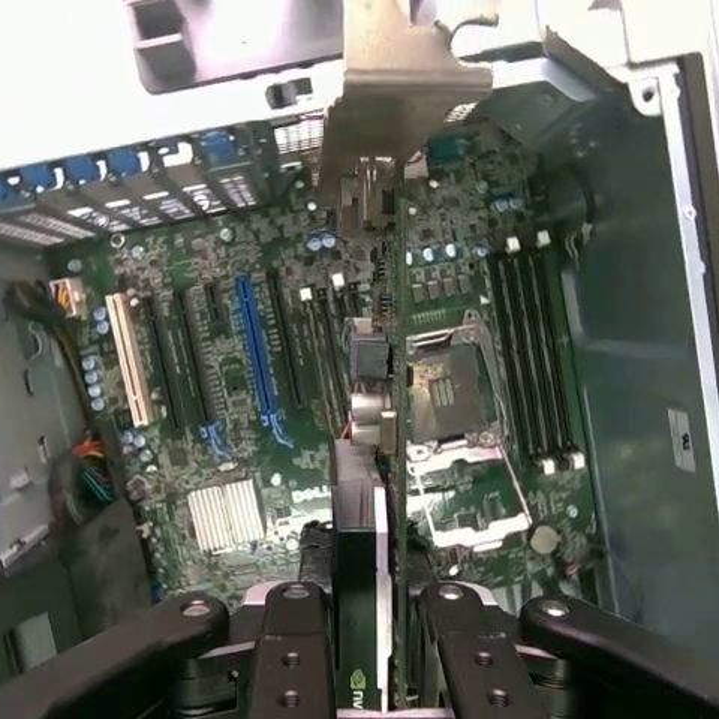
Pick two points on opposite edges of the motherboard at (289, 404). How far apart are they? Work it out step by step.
Physical size ≈ 30.6 cm
Opposite edges: (118, 444), (568, 340)
Size in the image = √((568 − 118)² + (444 − 340)²) = 462 px
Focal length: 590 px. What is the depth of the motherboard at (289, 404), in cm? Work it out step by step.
Depth = focal length × physical size ÷ size in the image = 590 × 30.6 ÷ 462 = 39.1 cm
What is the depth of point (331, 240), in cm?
37.8
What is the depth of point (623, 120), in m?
0.267
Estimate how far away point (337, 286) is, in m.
0.379
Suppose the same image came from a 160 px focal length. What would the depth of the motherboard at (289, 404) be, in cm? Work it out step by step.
Depth = focal length × physical size ÷ size in the image = 160 × 30.6 ÷ 462 = 10.6 cm
